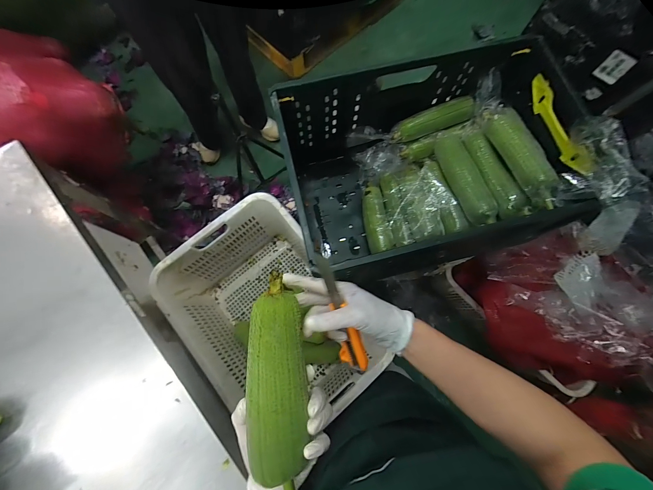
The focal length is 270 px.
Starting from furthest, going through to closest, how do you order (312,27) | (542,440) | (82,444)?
(312,27) → (82,444) → (542,440)

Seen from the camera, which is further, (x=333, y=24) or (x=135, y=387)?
(x=333, y=24)

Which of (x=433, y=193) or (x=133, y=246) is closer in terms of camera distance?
(x=433, y=193)

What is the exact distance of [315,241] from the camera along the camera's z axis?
2.419 feet

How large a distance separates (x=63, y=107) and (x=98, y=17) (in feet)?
3.680

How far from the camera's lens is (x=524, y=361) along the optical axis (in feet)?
2.567

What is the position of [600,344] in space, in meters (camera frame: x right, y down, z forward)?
(0.607, 0.220, 0.607)

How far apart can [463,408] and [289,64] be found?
4.595 feet

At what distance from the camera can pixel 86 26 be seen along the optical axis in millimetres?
1335

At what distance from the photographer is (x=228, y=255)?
90.7cm

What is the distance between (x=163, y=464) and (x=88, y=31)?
1912 millimetres

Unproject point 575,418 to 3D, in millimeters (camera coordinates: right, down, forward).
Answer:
(235, 164, 259)

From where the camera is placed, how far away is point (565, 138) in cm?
51.8

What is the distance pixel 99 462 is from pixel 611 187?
90.6 cm

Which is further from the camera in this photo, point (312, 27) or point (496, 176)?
point (312, 27)

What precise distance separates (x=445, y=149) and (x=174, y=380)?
2.329 ft

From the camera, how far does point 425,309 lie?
3.479 ft

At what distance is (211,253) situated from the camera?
82.7cm

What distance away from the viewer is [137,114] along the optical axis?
4.372 feet

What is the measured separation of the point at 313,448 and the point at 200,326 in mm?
601

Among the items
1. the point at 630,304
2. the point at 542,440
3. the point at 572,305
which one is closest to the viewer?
the point at 542,440

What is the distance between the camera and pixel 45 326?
0.473m

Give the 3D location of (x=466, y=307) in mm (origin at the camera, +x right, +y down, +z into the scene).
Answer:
(498, 222, 976)
